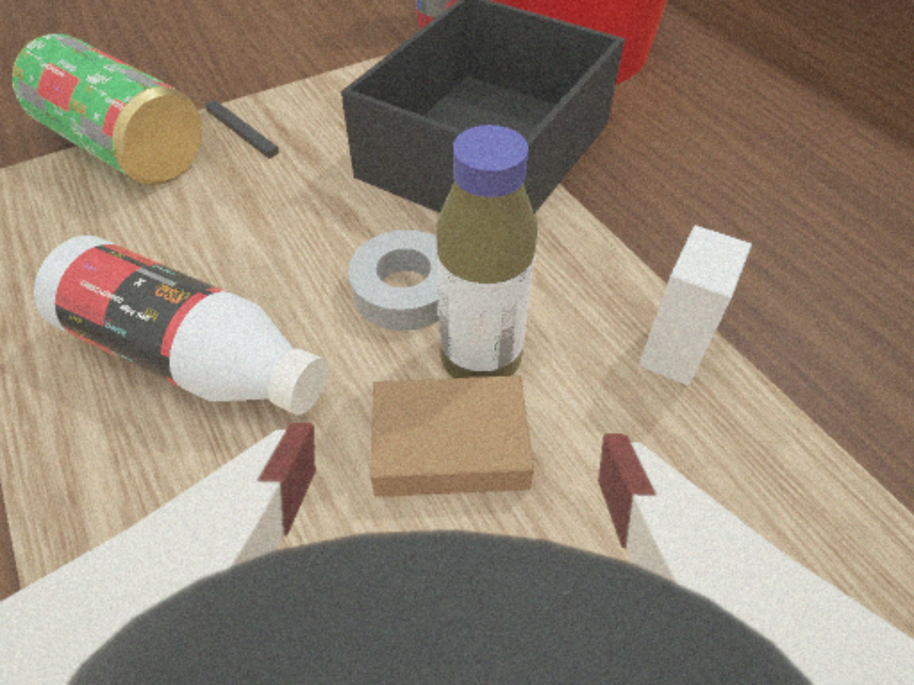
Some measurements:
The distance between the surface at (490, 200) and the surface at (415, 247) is 135mm.
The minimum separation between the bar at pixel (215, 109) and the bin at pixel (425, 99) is 63mm.
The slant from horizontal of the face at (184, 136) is 90 deg.
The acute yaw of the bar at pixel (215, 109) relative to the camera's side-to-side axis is 46 deg.
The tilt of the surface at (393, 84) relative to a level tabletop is 90 deg.
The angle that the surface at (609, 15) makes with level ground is 85 deg.
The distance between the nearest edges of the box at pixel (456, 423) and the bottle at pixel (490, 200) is 8mm.
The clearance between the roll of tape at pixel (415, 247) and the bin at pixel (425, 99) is 37mm.
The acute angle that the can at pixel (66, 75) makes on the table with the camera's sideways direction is 37 deg.
